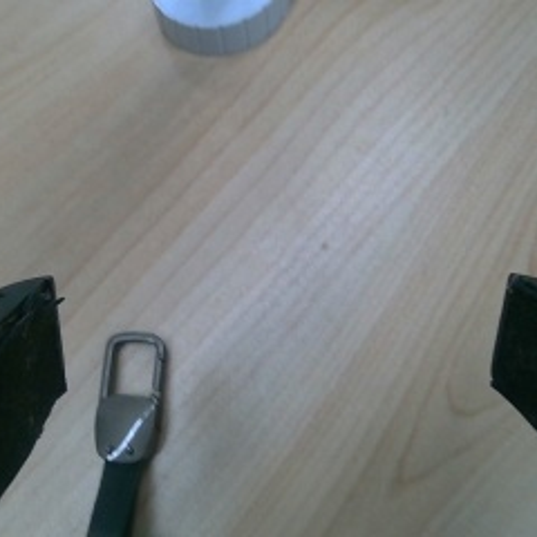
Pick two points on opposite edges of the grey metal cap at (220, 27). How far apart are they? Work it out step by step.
Physical size ~ 4.8 cm
Edge pixels: (162, 27), (276, 27)
Apparent size = 276 - 162 = 114 px
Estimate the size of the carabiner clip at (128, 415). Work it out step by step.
Physical size ~ 4.2 cm
Edge pixels: (123, 461), (137, 334)
Apparent size = sqrt((137 - 123)**2 + (461 - 334)**2) = 128 px
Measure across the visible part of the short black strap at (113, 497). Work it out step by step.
Physical size ~ 1.1 cm
Edge pixels: (100, 495), (135, 502)
Apparent size = sqrt((135 - 100)**2 + (502 - 495)**2) = 36 px
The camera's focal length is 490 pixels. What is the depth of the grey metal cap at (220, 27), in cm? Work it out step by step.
Depth = focal length * physical size / apparent size = 490 * 4.8 / 114 = 20.6 cm
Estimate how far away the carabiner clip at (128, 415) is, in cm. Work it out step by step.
Depth = focal length * physical size / apparent size = 490 * 4.2 / 128 = 16.1 cm
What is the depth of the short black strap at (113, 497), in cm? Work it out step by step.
Depth = focal length * physical size / apparent size = 490 * 1.1 / 36 = 15.0 cm
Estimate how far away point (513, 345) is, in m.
0.09
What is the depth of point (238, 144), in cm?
19.1
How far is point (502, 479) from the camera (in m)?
0.15
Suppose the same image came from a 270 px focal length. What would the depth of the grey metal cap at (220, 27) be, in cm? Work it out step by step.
Depth = focal length * physical size / apparent size = 270 * 4.8 / 114 = 11.4 cm
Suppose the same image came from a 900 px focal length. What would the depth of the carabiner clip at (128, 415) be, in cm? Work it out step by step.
Depth = focal length * physical size / apparent size = 900 * 4.2 / 128 = 29.5 cm
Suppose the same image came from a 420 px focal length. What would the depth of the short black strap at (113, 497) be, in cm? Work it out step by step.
Depth = focal length * physical size / apparent size = 420 * 1.1 / 36 = 12.8 cm
